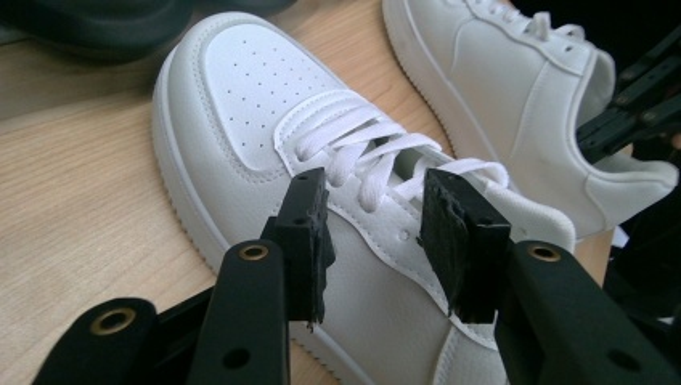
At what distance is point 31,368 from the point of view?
0.414ft

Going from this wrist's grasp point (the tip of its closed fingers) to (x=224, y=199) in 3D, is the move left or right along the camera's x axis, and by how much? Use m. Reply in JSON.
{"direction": "left", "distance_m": 0.058}

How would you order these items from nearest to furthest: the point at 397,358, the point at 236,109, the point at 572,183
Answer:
the point at 397,358
the point at 236,109
the point at 572,183

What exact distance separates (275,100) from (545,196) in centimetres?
19.7

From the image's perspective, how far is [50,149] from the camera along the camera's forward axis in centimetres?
15.7

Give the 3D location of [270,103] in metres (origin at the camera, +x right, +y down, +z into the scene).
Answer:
(-0.030, -0.039, 0.151)

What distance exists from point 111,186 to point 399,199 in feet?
0.439

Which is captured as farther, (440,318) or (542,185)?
(542,185)

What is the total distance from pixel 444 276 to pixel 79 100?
18.9cm

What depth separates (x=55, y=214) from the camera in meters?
0.148

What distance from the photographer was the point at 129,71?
19.0 centimetres

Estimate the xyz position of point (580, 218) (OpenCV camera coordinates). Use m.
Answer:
(0.162, 0.018, 0.234)

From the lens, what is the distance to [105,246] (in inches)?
5.97

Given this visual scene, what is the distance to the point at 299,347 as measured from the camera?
17.1cm

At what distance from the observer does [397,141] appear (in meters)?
0.142

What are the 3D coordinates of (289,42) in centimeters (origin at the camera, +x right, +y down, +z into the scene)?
(-2.6, -7.8, 18.0)

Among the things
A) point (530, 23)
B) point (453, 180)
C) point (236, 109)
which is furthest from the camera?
point (530, 23)

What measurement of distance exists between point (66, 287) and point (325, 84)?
141 millimetres

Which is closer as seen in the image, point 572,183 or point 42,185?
point 42,185

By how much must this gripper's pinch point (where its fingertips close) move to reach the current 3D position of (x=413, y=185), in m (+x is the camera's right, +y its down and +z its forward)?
(0.016, -0.005, 0.015)

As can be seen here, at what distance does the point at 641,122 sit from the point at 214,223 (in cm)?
26.9

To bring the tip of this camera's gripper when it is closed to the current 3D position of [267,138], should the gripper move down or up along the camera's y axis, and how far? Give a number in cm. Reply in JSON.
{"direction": "up", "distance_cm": 2.4}

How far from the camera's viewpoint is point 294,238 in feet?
0.248

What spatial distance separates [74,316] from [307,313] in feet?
0.381

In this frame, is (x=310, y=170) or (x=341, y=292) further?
(x=341, y=292)

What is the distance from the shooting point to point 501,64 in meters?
0.248

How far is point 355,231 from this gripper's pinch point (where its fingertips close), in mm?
21
